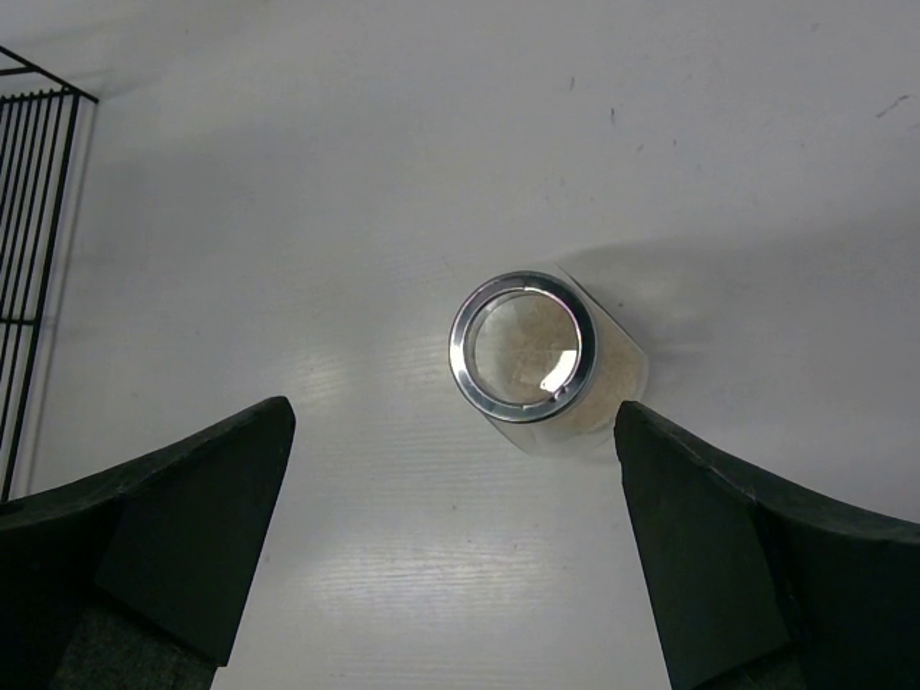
**Question:** fingertips to the silver-lidded jar, forward component along the gripper's axis only, in m? Answer in JSON.
**Answer:** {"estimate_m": 0.070}

**Question:** Should the TCP slide left or right to align with the silver-lidded jar? Answer in JSON.
**Answer:** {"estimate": "right"}

